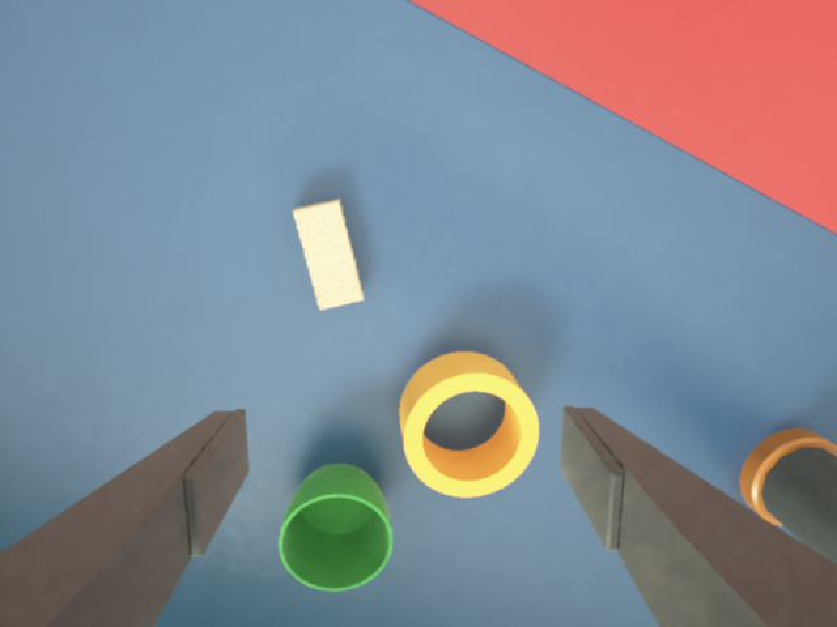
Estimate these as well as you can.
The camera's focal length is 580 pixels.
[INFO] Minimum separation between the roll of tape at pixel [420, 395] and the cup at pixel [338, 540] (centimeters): 4
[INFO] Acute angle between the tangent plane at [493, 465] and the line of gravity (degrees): 1
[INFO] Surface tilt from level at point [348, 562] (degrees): 84
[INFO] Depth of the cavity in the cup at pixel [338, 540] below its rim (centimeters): 6
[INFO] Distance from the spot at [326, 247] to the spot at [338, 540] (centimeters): 25
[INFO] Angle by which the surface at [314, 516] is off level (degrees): 1
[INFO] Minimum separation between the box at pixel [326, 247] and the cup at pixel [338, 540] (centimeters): 13
